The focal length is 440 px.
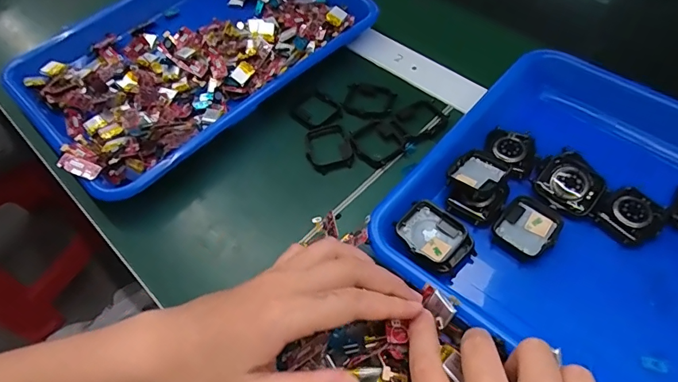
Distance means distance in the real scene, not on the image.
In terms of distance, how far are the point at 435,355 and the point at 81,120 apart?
1.217 ft

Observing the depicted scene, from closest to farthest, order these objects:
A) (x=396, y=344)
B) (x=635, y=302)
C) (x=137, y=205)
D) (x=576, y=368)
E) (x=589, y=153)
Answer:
(x=576, y=368)
(x=396, y=344)
(x=635, y=302)
(x=589, y=153)
(x=137, y=205)

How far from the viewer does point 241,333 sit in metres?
0.22

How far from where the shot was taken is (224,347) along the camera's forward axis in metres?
0.22

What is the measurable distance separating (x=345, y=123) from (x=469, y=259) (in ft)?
0.54

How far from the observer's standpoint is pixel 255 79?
418mm

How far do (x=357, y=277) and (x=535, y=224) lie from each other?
14.7 cm

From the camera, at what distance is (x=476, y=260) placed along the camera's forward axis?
309mm

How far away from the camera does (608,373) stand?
26.2cm

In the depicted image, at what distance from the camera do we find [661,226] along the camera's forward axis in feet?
0.98

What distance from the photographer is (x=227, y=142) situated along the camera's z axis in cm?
40.0

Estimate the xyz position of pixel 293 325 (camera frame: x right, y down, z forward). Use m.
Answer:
(-0.023, 0.067, 0.220)

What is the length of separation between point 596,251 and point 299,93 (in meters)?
0.28

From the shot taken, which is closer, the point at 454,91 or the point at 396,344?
the point at 396,344

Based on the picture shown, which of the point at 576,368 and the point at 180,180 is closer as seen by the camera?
the point at 576,368

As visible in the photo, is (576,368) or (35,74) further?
(35,74)

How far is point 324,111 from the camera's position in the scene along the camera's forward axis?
0.41 m

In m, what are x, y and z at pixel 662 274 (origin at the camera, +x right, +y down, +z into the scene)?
(0.211, 0.054, 0.287)

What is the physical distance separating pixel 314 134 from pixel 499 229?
0.18 metres

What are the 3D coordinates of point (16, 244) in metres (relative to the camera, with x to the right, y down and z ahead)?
(-1.041, 0.173, 1.418)

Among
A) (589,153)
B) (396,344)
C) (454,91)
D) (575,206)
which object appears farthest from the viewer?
(454,91)

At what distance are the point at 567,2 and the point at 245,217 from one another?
4.790ft

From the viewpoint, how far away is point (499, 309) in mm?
293
